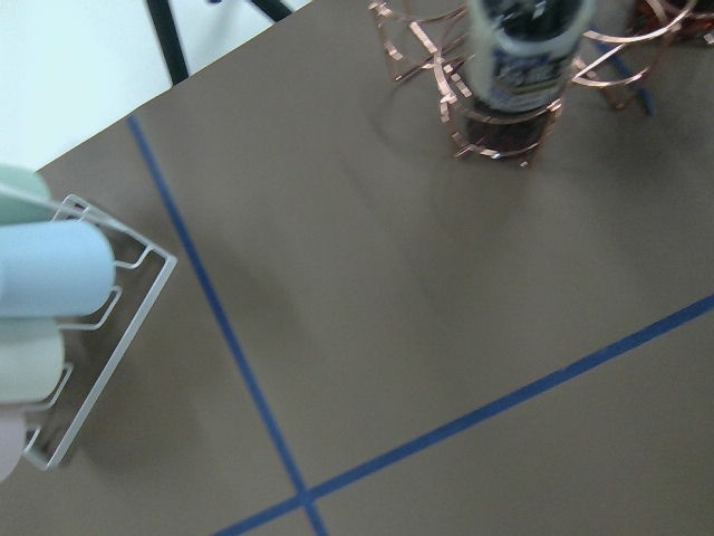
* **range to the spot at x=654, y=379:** 14.9 in
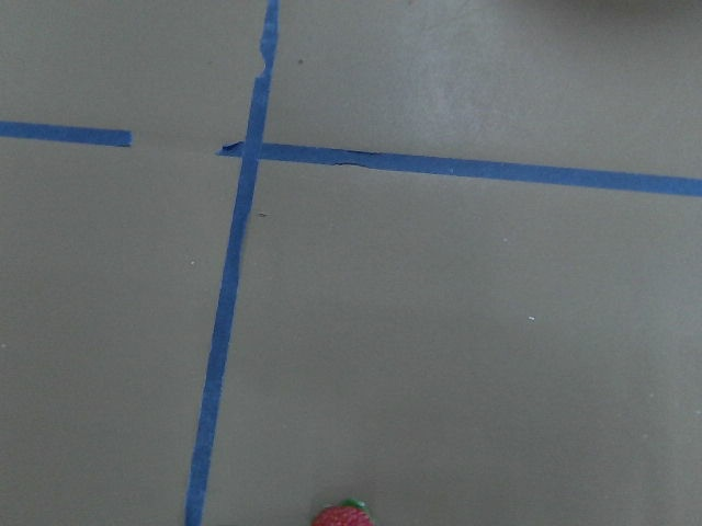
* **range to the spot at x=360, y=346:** 10.5 in
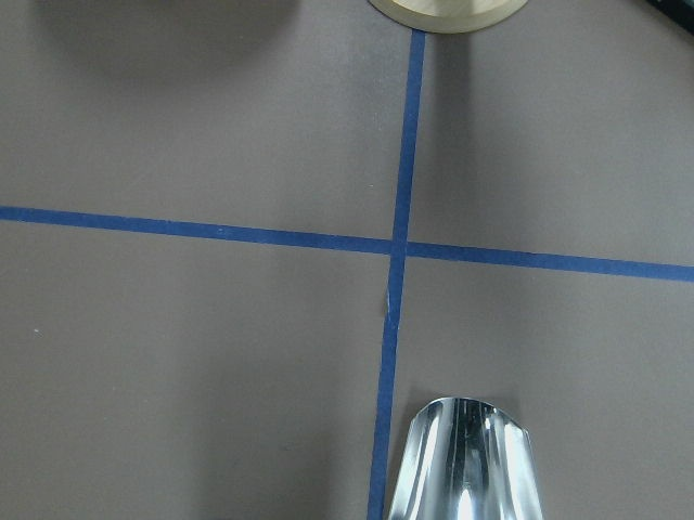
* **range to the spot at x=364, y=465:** 12.8 in
